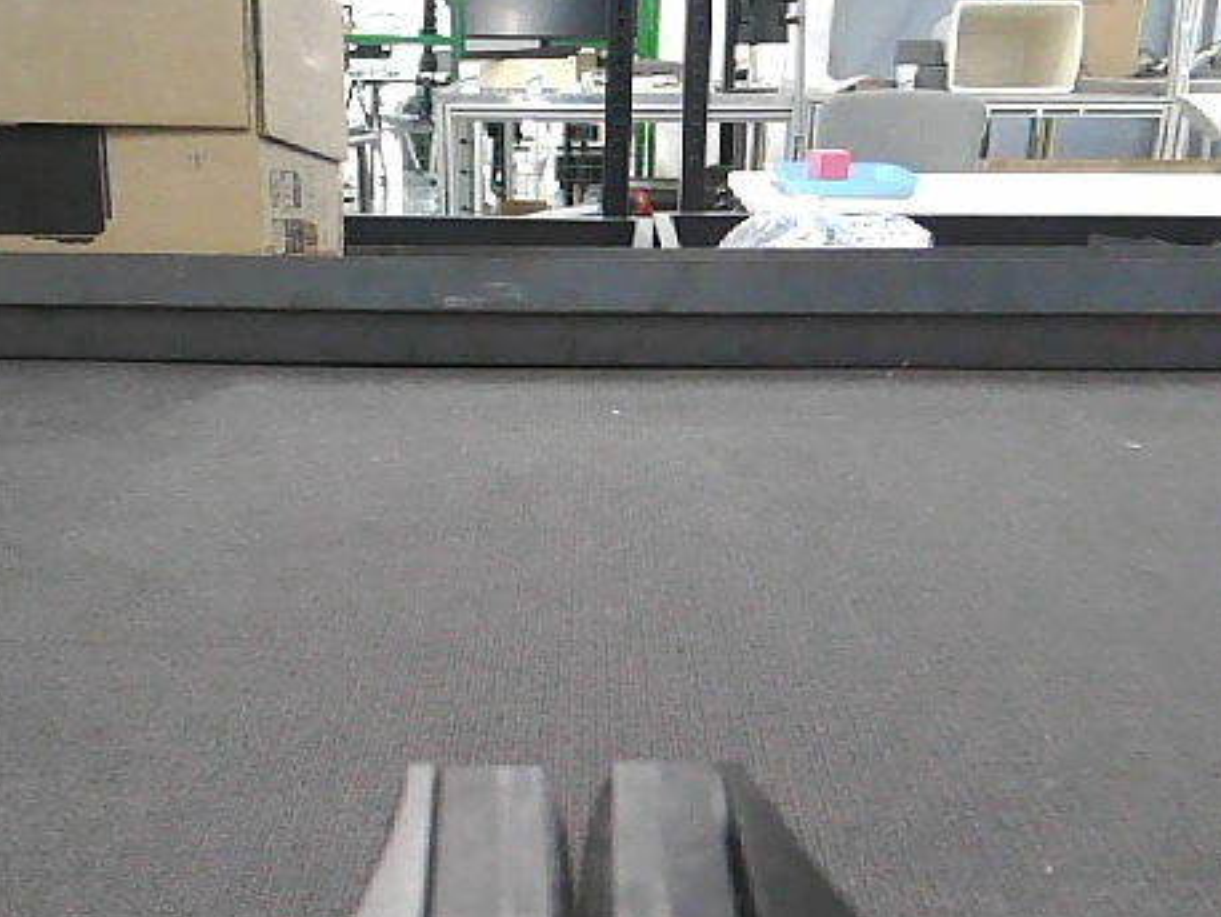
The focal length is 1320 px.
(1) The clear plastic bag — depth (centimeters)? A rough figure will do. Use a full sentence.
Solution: The distance from the camera to the clear plastic bag is 163 centimetres.
